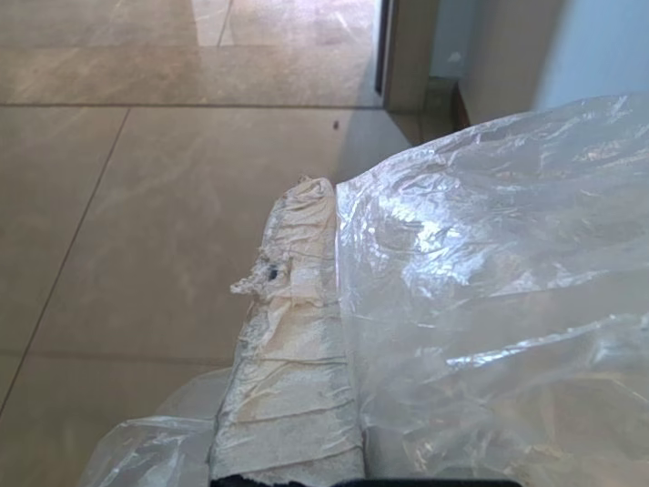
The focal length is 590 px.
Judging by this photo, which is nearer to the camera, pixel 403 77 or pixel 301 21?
pixel 403 77

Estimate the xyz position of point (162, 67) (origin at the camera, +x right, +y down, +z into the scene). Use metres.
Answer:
(-0.383, -0.412, 1.354)

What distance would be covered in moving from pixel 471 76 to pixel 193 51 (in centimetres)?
68.3

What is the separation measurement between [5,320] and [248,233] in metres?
0.405

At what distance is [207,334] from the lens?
0.869 meters

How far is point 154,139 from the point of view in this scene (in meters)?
1.174

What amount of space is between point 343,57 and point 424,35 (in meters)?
0.304

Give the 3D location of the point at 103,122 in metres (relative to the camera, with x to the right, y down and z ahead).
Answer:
(-0.471, -0.256, 1.215)

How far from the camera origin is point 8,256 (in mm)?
963

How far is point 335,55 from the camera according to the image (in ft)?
4.565

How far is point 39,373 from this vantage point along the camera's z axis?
0.816 m

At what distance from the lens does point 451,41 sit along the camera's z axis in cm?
113.9

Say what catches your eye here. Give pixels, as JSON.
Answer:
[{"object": "trash bag", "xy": [566, 289]}]

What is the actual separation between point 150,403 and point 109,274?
0.823 ft

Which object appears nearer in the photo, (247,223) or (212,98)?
(247,223)

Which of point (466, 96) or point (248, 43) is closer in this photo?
point (466, 96)

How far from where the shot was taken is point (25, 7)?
1563mm

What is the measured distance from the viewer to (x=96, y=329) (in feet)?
2.850
